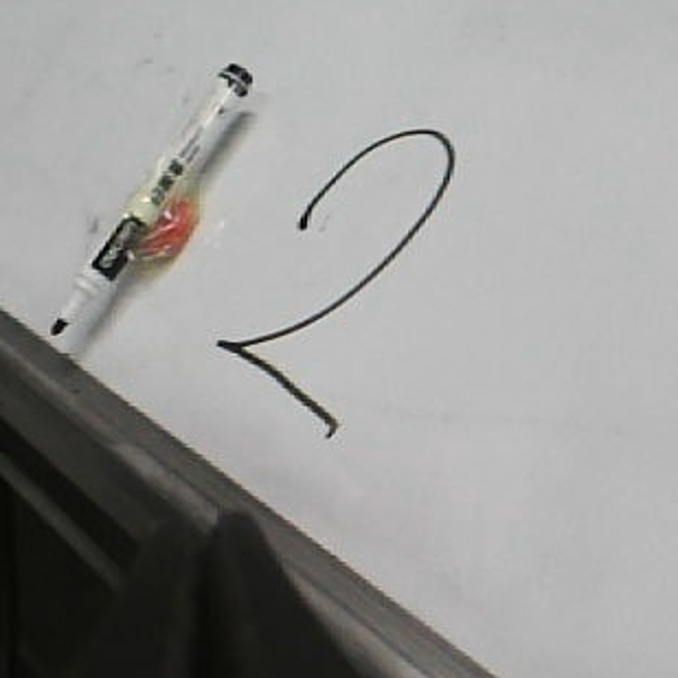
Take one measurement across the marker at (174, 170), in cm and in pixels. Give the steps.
Actual size: about 13.8 cm
Endpoints: (59, 335), (245, 69)
Apparent size = sqrt((245 - 59)^2 + (335 - 69)^2) = 325 px
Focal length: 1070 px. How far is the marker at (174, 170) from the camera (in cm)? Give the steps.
Depth = focal length * actual size / apparent size = 1070 * 13.8 / 325 = 45.4 cm
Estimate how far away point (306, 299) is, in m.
0.394
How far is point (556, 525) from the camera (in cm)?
29.3
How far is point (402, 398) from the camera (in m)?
0.346
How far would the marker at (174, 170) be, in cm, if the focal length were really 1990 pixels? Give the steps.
Depth = focal length * actual size / apparent size = 1990 * 13.8 / 325 = 84.5 cm
